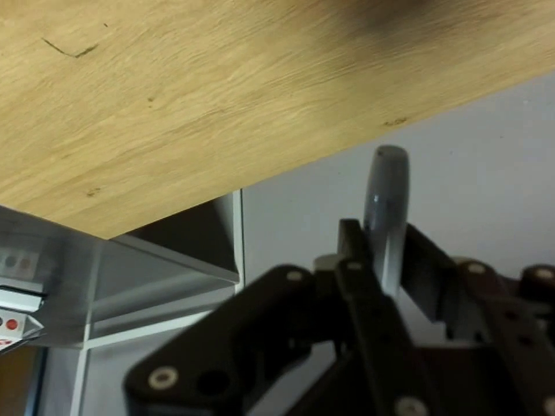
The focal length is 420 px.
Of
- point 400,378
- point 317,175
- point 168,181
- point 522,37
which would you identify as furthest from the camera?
point 317,175

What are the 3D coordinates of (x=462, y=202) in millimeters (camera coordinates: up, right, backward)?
(10, 321, -722)

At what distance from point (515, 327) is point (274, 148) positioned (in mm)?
406

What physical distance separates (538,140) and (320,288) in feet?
2.342

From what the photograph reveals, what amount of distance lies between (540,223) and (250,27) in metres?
0.561

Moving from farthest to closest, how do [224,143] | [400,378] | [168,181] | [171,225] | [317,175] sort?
[317,175]
[171,225]
[168,181]
[224,143]
[400,378]

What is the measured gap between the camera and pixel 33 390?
1.305 meters

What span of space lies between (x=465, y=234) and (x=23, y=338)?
2.989 feet

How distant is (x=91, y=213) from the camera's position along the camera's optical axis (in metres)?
0.593

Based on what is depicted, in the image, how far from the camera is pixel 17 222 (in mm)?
667

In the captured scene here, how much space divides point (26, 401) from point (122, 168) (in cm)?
118.1

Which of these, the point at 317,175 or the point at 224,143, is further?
the point at 317,175

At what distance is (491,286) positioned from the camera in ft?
0.377

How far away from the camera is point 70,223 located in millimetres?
615

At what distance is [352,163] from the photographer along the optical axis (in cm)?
92.5

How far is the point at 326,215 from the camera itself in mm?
922

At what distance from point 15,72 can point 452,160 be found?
66.3 cm

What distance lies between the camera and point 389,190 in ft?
0.463

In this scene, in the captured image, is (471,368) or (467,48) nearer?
(471,368)

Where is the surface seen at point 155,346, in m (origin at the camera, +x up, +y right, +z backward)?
(-0.349, -0.305, -1.076)

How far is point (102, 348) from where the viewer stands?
1.191m

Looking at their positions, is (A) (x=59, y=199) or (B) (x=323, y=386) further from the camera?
(A) (x=59, y=199)

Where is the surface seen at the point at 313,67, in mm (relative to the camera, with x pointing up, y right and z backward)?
(125, 32, -377)
